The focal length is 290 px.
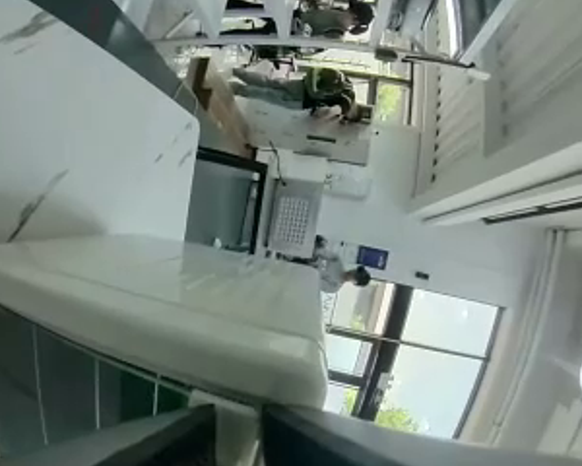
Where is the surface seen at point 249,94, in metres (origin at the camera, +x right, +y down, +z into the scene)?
(-0.511, -1.879, 3.766)

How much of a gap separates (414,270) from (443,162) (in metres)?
1.694

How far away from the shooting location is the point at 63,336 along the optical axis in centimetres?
11.3

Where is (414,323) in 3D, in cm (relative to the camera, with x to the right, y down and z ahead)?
(207.6, 144.9, 466.5)

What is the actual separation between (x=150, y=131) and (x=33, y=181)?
0.218m

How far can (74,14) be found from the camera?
0.818m

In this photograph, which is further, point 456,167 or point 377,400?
point 377,400

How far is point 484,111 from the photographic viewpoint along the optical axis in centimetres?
271.7

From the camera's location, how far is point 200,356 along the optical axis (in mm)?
104

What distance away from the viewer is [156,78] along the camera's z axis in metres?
1.588

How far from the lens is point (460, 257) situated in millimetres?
4513

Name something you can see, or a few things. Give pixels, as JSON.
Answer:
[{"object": "dark glass door", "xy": [55, 377]}]

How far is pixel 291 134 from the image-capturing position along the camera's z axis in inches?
173.46

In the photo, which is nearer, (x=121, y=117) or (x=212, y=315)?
(x=212, y=315)

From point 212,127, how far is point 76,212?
286.0 centimetres

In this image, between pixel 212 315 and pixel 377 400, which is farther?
pixel 377 400

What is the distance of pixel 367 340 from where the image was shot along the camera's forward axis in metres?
4.687

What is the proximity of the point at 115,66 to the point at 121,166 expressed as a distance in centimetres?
12.7
